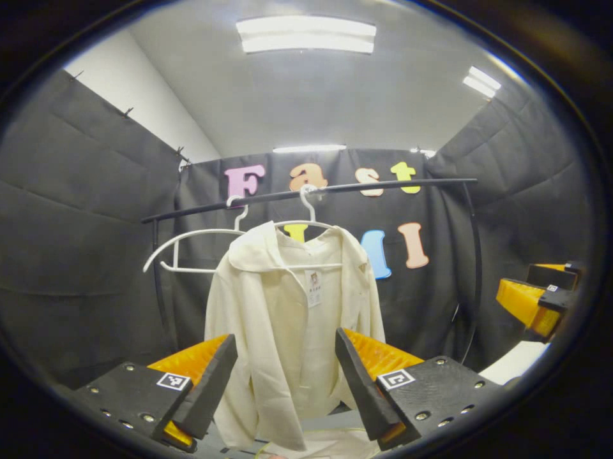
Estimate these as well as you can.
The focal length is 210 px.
How far into the scene is the cream shirt at 290,326, counting from the camera, in inches? Answer: That's 12.3 in.
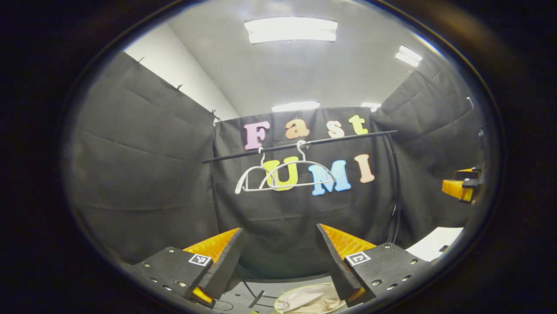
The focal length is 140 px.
How far into the scene is the point at 339,175, counting from the camera, in inches? Answer: That's 35.2 in.
